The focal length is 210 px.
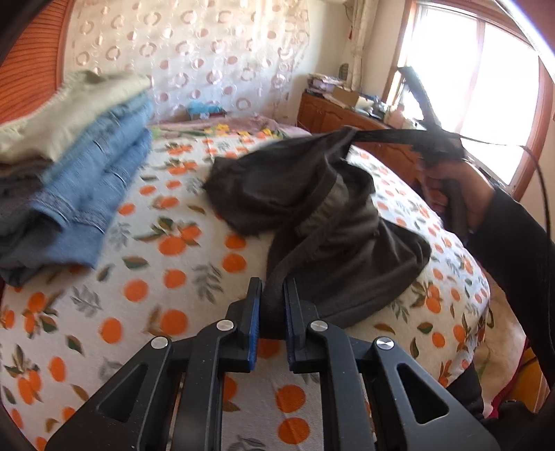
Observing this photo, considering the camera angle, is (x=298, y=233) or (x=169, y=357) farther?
(x=298, y=233)

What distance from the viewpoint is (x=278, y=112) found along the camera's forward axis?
1.951 m

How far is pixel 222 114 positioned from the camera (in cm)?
163.0

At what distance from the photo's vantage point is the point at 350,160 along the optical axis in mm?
417

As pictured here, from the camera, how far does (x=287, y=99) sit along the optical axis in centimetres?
188.4

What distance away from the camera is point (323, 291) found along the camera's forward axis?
0.160 metres

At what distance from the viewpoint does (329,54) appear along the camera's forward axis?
5.445 feet

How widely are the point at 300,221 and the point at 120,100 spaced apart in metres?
0.229

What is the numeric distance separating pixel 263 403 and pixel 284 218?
6.20 inches

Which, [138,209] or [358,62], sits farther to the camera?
[358,62]

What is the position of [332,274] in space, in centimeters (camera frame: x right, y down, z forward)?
(4.9, 3.3, 16.9)

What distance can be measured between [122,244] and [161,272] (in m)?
0.054

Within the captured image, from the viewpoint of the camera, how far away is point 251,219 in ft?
0.672

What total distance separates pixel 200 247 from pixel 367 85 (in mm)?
2299

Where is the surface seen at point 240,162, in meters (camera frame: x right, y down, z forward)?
(-0.035, -0.079, 0.228)

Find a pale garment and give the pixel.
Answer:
(86, 112)

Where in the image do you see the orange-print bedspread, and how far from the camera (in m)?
[173,278], 0.155 m

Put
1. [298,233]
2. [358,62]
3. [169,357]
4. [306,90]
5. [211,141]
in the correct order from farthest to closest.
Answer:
[306,90]
[358,62]
[211,141]
[298,233]
[169,357]

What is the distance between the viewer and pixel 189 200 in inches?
8.87
